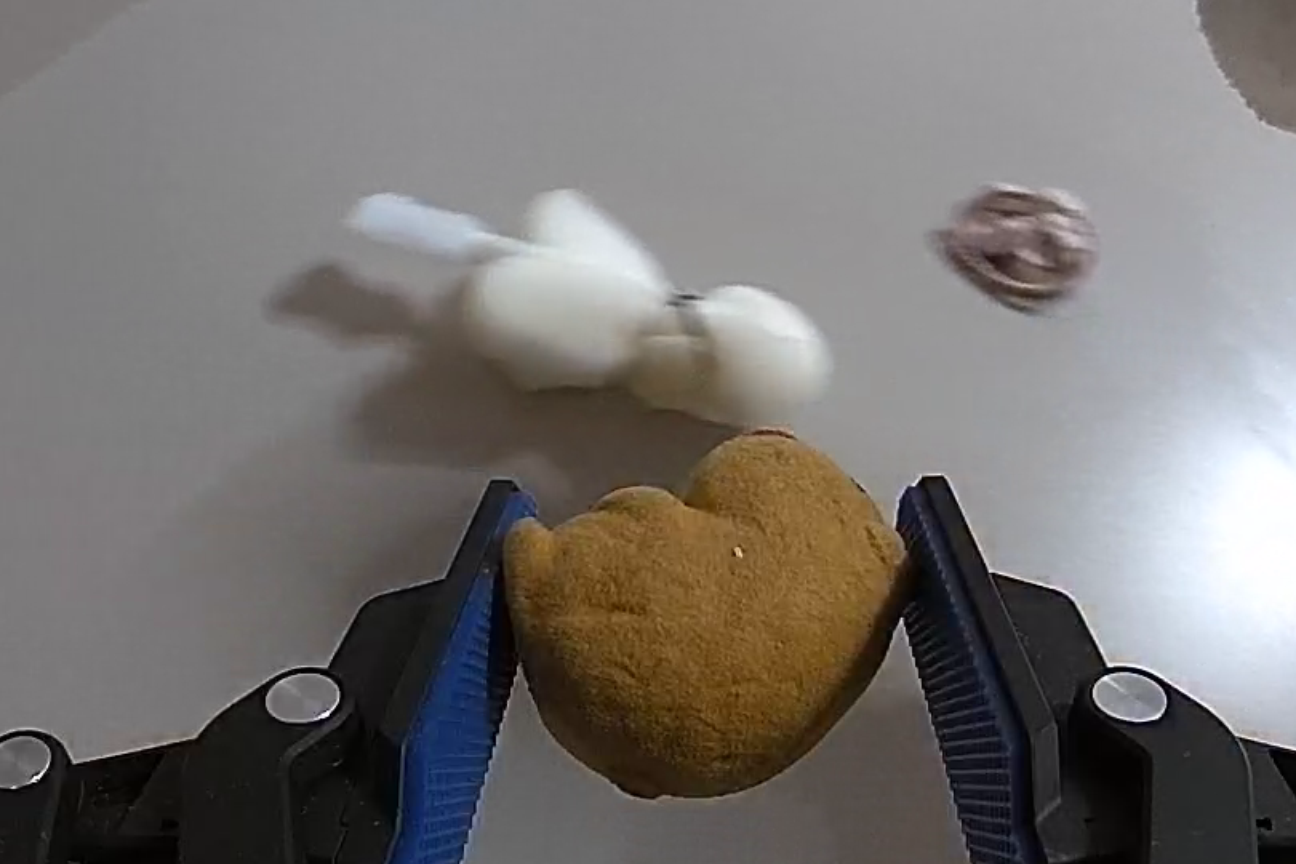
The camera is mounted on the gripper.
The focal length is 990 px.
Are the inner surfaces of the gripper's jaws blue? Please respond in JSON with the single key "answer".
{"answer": "yes"}
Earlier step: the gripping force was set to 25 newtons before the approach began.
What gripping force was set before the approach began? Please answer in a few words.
25 newtons
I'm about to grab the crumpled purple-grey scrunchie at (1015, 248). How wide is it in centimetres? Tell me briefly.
The crumpled purple-grey scrunchie at (1015, 248): about 4.0 centimeters.
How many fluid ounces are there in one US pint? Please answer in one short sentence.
There are 16 US fluid ounces in one US pint.
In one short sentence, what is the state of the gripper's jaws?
The jaws are parted, with a brown plush object between them.
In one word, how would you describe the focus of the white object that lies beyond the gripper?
Blurry
